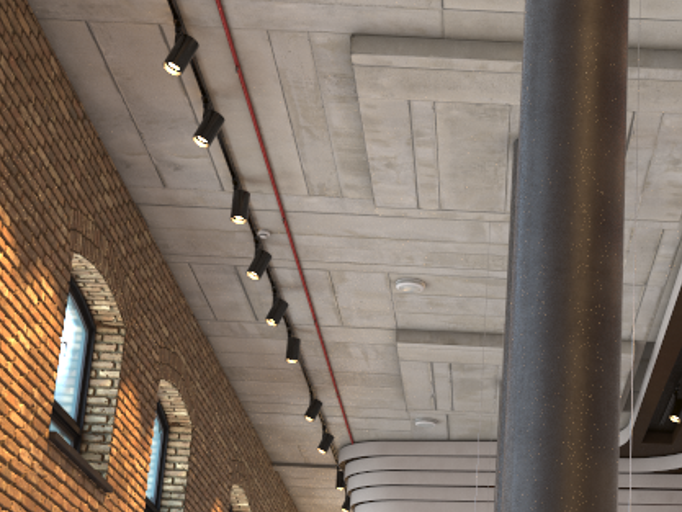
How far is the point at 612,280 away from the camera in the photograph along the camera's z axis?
186 inches

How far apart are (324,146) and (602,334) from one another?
20.1ft

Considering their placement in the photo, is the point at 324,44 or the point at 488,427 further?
the point at 488,427

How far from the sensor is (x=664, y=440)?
16393mm

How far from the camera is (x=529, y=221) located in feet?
15.8

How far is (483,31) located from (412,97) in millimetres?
761

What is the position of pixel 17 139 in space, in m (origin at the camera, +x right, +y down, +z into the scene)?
(-1.92, -0.68, 9.03)

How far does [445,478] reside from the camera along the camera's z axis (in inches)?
689

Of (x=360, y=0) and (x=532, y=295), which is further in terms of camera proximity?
(x=360, y=0)

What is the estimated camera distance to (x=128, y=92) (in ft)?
33.2

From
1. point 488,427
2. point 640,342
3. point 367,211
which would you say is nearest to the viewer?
point 367,211

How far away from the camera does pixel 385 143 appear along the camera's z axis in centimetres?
1015

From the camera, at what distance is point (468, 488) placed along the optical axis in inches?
686

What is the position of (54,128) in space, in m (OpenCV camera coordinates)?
(-1.84, -0.81, 9.81)

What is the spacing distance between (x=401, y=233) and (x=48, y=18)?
3640mm

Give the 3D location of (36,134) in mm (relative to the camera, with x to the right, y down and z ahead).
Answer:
(-1876, -734, 9395)

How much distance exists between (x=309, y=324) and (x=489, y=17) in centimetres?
586

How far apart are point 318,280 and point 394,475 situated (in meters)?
5.33

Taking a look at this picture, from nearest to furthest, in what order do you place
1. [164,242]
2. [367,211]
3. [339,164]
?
1. [339,164]
2. [367,211]
3. [164,242]

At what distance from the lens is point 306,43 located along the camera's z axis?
30.5 ft

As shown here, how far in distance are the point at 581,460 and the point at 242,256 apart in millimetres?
8395

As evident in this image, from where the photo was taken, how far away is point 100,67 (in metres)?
9.85

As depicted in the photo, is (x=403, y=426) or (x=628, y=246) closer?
(x=628, y=246)
